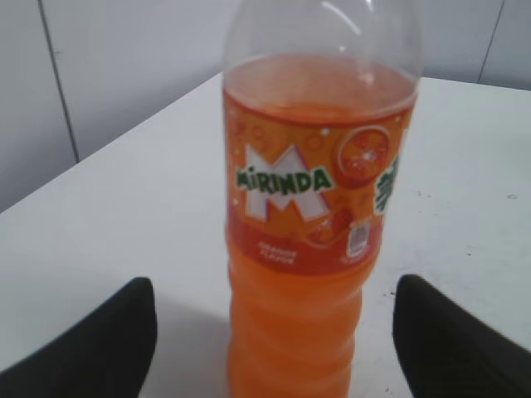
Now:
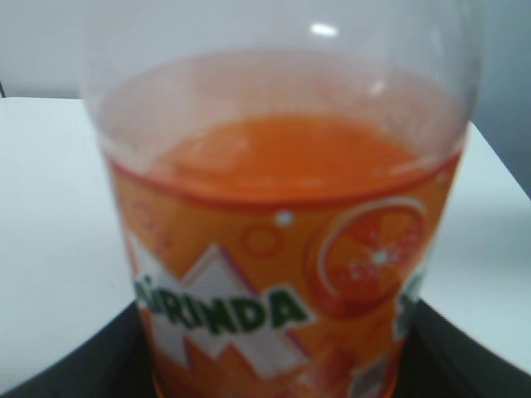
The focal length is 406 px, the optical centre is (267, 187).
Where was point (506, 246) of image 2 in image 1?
out of view
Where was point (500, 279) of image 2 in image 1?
out of view
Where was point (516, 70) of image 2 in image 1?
out of view
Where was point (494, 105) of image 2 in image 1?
out of view
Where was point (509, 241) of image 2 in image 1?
out of view
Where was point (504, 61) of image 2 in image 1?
out of view
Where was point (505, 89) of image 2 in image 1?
out of view
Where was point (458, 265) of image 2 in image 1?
out of view
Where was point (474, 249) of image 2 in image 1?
out of view
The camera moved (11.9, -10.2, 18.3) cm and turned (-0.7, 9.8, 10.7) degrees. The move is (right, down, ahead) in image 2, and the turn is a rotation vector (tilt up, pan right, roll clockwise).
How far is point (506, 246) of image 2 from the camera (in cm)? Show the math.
In image 1: out of view, so can't triangulate
Depth by eye: about 24.6 cm
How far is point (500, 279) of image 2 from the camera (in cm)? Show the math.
In image 1: out of view, so can't triangulate
Depth by eye: about 22.5 cm
